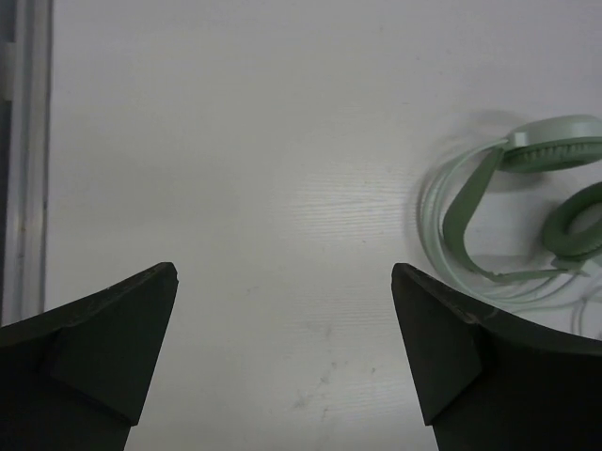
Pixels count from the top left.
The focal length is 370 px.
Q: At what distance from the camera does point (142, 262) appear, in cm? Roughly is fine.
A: 38 centimeters
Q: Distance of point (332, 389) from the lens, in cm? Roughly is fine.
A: 39 centimeters
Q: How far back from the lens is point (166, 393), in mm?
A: 362 millimeters
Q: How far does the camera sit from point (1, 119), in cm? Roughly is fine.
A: 38 centimeters
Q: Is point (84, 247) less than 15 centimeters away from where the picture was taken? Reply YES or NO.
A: NO
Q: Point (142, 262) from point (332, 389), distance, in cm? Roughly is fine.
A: 24 centimeters
